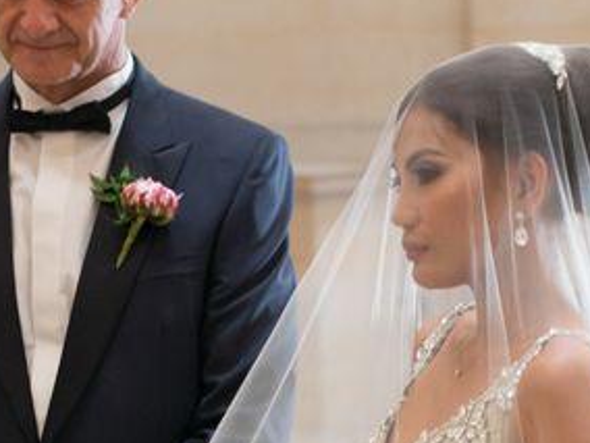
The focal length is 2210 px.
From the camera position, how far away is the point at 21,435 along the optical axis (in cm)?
301

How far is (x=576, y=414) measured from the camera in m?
2.51

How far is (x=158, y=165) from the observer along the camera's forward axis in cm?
308

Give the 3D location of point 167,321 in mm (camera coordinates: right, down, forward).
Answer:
(-174, 136, 3020)

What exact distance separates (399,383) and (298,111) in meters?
7.20

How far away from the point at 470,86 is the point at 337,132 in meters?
7.34

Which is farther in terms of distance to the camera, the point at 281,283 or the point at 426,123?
the point at 281,283

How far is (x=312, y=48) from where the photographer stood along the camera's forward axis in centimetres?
1006

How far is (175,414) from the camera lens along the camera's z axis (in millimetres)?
3037

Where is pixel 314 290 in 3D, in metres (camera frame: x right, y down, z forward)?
(0.03, 0.09, 2.90)

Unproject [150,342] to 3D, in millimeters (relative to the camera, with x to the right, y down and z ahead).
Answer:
(-195, 163, 3009)

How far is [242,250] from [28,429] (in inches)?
14.9

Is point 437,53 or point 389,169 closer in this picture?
point 389,169

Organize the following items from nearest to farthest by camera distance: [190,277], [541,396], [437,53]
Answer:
[541,396], [190,277], [437,53]

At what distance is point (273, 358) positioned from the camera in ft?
9.42

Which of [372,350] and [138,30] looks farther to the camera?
[138,30]

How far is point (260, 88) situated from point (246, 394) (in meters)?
7.31

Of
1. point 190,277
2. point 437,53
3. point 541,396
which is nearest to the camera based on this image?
point 541,396

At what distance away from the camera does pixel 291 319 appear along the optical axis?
9.46 ft

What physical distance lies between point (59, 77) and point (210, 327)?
40 cm

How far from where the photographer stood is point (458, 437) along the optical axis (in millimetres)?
2611

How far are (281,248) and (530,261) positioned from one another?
56 centimetres

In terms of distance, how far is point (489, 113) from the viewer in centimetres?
264
